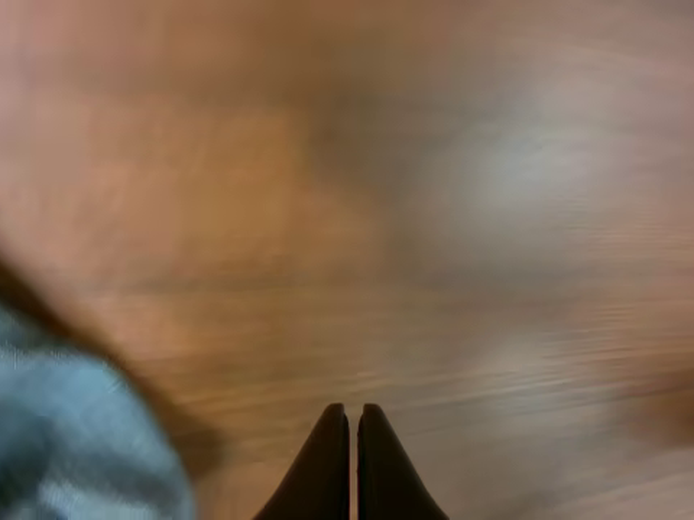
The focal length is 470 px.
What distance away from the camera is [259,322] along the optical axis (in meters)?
0.148

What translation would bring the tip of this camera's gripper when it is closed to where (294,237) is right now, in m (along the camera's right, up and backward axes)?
(-0.017, 0.041, -0.047)

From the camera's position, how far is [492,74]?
146mm

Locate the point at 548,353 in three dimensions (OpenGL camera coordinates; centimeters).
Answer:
(8.8, -4.1, -20.2)

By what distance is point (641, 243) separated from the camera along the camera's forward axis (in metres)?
0.199

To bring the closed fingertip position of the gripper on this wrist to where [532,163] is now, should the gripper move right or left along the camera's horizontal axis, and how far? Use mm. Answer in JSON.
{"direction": "right", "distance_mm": 64}

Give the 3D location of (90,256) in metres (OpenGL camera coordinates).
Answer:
(-0.067, 0.001, -0.124)

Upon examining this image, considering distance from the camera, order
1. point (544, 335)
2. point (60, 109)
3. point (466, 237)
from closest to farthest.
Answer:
point (60, 109), point (466, 237), point (544, 335)

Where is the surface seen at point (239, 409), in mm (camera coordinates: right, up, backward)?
(-36, -50, -156)

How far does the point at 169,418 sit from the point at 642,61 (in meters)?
0.204

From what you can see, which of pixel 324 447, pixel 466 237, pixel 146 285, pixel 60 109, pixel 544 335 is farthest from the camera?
pixel 544 335

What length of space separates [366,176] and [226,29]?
5.5 centimetres

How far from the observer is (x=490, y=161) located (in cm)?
15.7

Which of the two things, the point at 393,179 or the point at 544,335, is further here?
the point at 544,335

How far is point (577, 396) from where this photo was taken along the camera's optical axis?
0.722 feet

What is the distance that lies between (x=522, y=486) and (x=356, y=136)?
0.637ft

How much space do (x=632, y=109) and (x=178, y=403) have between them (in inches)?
7.51

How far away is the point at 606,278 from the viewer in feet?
0.651

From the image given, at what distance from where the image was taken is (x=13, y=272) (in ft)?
0.390

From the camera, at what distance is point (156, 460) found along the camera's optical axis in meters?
0.149

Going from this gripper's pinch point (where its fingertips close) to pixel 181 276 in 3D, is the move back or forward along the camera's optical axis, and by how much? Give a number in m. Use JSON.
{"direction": "forward", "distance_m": 0.039}

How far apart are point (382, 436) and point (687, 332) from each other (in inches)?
9.20

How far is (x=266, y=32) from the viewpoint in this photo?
12.0cm

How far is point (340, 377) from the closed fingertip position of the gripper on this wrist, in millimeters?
72

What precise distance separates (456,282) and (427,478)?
9.3 centimetres

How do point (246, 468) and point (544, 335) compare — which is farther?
point (544, 335)

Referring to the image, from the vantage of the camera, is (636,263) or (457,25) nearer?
(457,25)
